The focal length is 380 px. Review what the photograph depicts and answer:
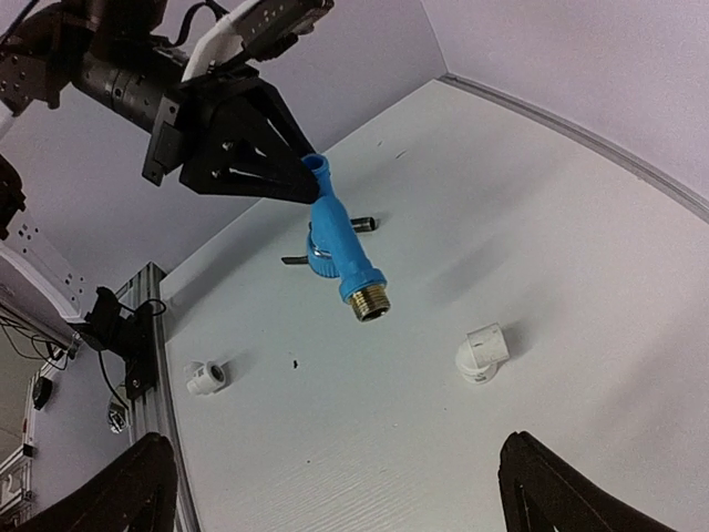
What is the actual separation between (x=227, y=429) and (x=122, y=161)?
48.2 cm

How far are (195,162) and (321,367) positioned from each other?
29.3 cm

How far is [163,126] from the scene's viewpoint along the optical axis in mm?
187

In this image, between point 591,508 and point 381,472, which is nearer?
point 591,508

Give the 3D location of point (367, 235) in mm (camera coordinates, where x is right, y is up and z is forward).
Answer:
(29, 44, 531)

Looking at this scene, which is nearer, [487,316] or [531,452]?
[531,452]

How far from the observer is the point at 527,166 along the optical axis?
0.472 meters

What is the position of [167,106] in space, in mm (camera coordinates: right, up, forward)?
(-97, 87, 180)

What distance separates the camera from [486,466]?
29.6cm

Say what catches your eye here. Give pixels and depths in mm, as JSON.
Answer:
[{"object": "faucet", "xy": [335, 245], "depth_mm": 228}]

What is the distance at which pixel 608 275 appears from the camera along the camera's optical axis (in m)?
0.338

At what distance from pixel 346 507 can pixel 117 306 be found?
47.3 cm

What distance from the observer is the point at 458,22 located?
575 millimetres

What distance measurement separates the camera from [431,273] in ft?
1.464

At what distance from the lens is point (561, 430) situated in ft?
0.924

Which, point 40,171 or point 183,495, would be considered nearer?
point 183,495

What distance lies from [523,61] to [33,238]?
0.762 metres

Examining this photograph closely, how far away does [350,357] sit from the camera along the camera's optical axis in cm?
42.9
